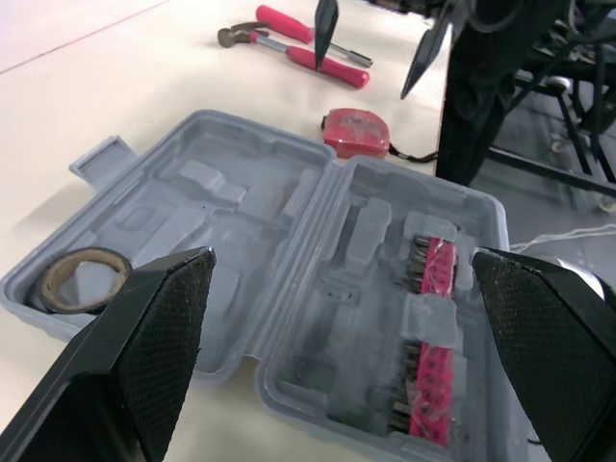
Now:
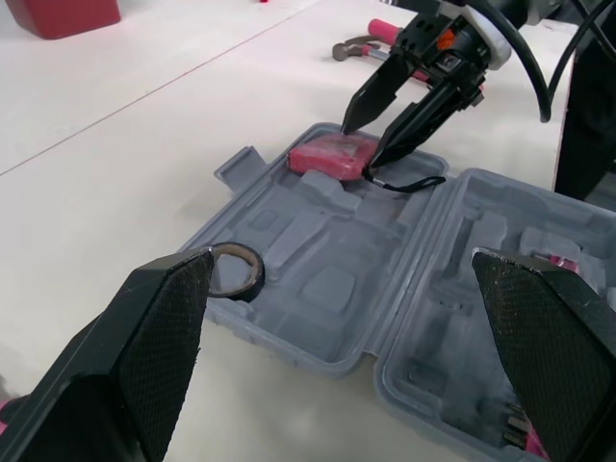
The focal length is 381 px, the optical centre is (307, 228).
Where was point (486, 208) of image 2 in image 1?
[372, 195]
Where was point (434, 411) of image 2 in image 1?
[319, 409]
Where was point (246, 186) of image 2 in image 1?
[113, 181]
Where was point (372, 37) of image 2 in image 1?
[261, 23]
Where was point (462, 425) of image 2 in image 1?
[350, 418]
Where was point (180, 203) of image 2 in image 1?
[30, 205]
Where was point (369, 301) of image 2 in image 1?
[253, 300]
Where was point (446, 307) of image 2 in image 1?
[334, 298]
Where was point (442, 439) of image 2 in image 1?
[328, 438]
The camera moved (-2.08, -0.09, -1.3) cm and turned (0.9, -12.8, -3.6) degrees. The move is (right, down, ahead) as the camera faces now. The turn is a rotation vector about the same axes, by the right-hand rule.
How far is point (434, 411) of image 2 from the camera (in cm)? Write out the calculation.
Match in image 1: (319, 409)
Lens distortion: small
Corrected for the turn = (319, 409) rotated by (-0.9, 12.8, 3.6) degrees = (394, 425)
Disparity in x = 394 - 434 = -40 px
Pixels from centre = 394 - 307 = 87 px
Depth = (focal length × move right - pixels from centre × move ahead) / disparity = (381 × (-2.08) - 87 × (-1.3)) / (-40) = (-792.48 - (-113.1)) / (-40) = -679.38 / (-40) = 17.0 cm
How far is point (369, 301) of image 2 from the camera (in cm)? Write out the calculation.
Match in image 1: (253, 300)
Lens distortion: small
Corrected for the turn = (253, 300) rotated by (-0.9, 12.8, 3.6) degrees = (334, 305)
Disparity in x = 334 - 369 = -35 px
Pixels from centre = 334 - 307 = 27 px
Depth = (focal length × move right - pixels from centre × move ahead) / disparity = (381 × (-2.08) - 27 × (-1.3)) / (-35) = (-792.48 - (-35.1)) / (-35) = -757.38 / (-35) = 21.6 cm
